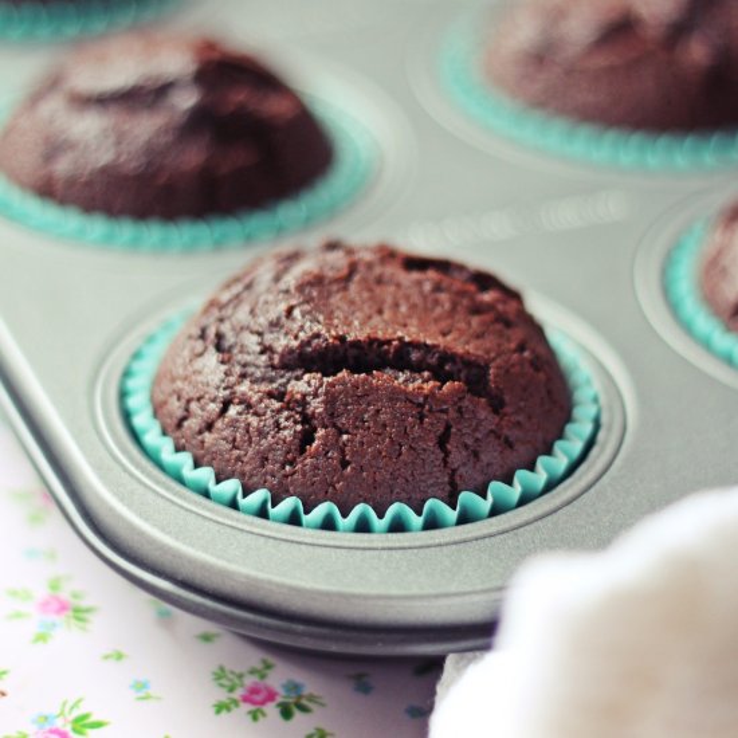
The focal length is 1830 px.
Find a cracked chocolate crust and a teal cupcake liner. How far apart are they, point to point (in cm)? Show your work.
Cracked chocolate crust: at (361, 380), depth ≈ 26.4 cm
Teal cupcake liner: at (362, 513), depth ≈ 25.7 cm
Gap in the image plane ≈ 1.9 cm
Depth gap = 26.4 − 25.7 = 0.7 cm
Total distance = √(gap in the image plane² + depth gap²) = √(1.9² + 0.7²) = 2.0 cm
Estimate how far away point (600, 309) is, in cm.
30.8
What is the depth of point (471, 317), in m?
0.278
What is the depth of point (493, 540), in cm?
25.3
